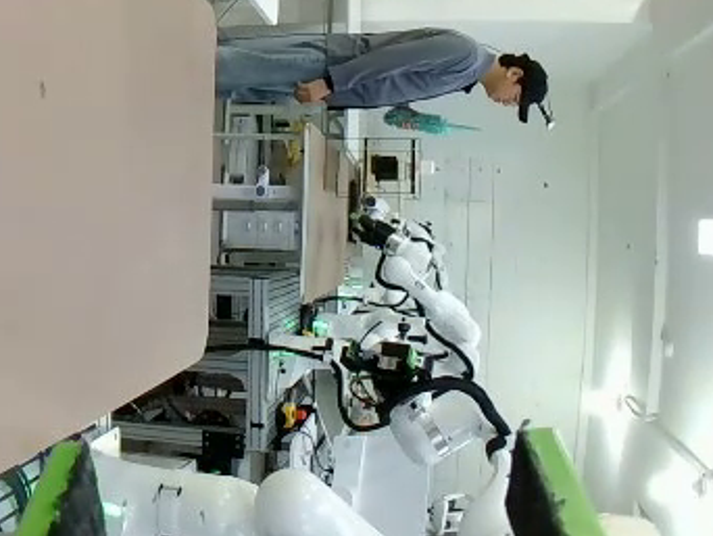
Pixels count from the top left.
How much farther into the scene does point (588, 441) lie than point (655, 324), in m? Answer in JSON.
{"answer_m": 0.82}
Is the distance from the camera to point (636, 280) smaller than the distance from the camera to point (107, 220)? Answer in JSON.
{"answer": false}
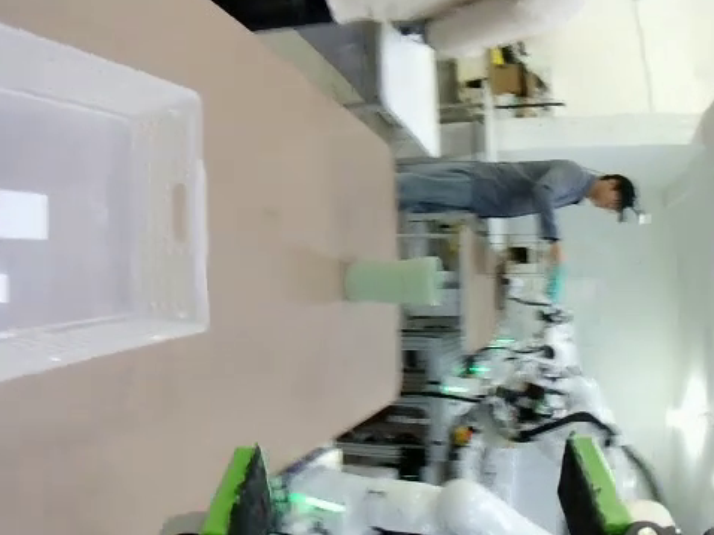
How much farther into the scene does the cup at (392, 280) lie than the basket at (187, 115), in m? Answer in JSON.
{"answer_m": 0.48}
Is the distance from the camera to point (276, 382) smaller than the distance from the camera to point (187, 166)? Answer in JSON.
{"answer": false}
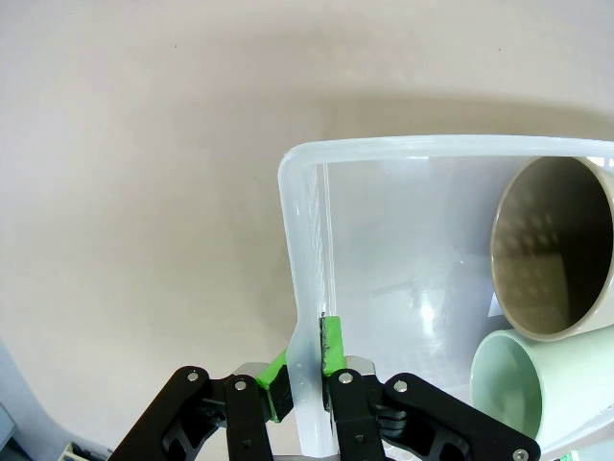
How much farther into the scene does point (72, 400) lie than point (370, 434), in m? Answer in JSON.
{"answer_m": 0.24}
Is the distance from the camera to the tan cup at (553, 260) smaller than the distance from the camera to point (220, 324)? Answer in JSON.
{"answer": true}
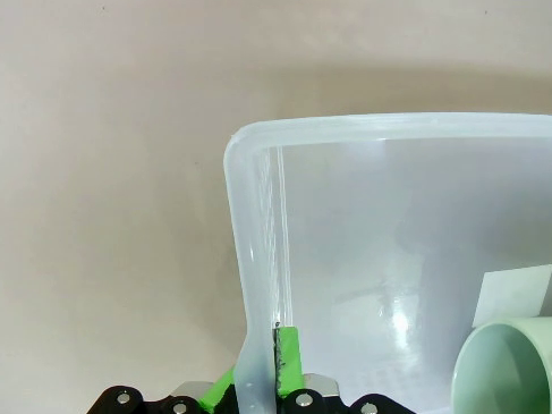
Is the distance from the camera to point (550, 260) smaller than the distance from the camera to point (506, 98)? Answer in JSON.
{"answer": false}
